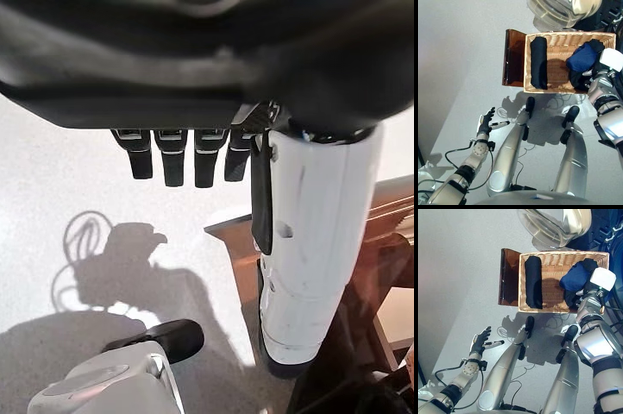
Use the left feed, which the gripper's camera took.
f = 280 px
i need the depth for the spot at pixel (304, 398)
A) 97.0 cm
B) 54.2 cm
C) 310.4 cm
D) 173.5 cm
B
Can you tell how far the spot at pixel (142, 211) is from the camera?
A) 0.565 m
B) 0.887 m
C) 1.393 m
A
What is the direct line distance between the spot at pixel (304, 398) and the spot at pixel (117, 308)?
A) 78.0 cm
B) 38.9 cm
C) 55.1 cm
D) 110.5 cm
B
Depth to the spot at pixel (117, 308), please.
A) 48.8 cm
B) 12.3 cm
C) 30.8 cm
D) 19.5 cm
A
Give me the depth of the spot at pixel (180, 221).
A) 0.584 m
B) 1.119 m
A
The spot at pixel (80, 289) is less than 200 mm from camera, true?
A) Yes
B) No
B
